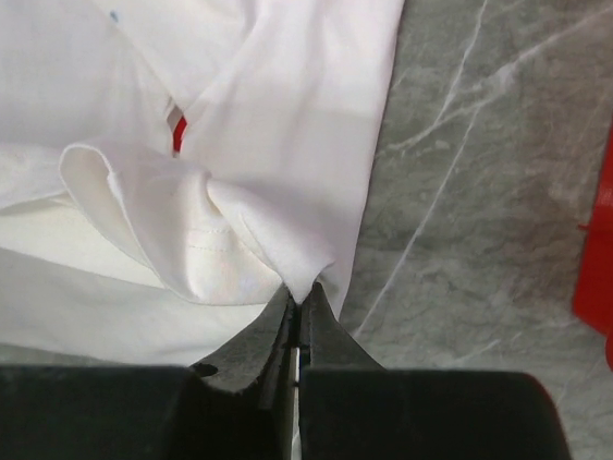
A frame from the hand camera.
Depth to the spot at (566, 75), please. 25.9cm.
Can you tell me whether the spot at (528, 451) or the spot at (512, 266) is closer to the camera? The spot at (528, 451).
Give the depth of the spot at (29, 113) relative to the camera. 28.1cm.
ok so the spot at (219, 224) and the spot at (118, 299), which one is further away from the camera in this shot The spot at (118, 299).
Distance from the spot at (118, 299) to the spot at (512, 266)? 24.2cm.
